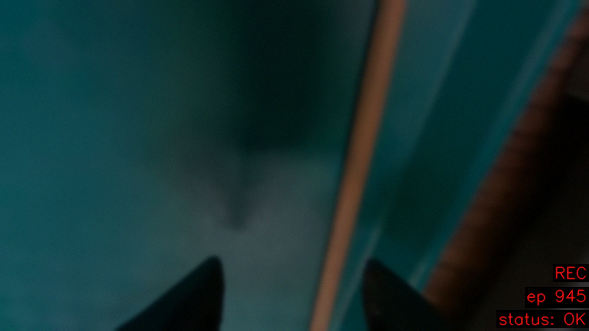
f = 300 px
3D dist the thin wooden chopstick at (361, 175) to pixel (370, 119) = 1.9 cm
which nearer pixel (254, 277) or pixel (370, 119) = Pixel (370, 119)
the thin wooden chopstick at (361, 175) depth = 9.7 cm
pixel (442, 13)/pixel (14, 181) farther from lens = Pixel (14, 181)
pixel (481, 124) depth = 8.2 cm
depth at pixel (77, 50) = 8.3 cm
